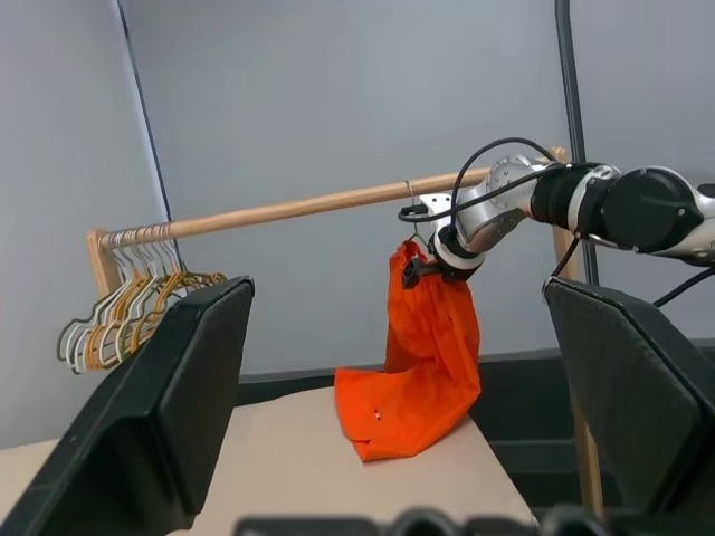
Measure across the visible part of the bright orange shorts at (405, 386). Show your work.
Actual size ≈ 24.5 cm
Edges: (369, 460), (456, 282)
Size in pixels = sqrt((456 - 369)^2 + (460 - 282)^2) = 198 px
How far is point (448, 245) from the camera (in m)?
0.52
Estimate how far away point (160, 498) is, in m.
0.07
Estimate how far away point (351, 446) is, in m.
0.55
